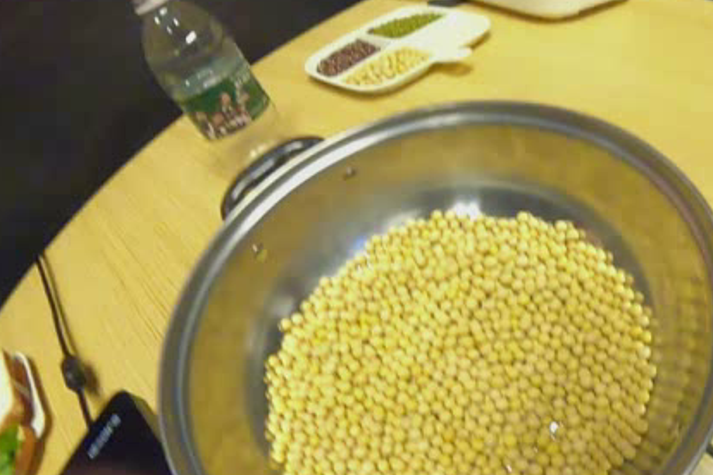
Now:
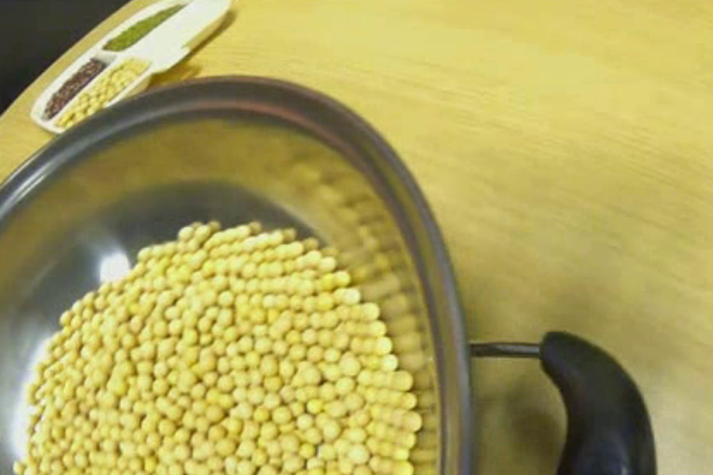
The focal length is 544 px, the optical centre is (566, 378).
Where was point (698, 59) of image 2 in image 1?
out of view
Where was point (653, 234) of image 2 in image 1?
out of view
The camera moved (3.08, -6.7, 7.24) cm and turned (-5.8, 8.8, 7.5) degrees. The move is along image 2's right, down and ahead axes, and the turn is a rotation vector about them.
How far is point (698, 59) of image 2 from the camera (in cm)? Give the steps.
In image 1: out of view, so can't triangulate
Depth ≈ 21.3 cm
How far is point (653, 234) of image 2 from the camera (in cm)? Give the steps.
In image 1: out of view, so can't triangulate
Depth ≈ 18.5 cm
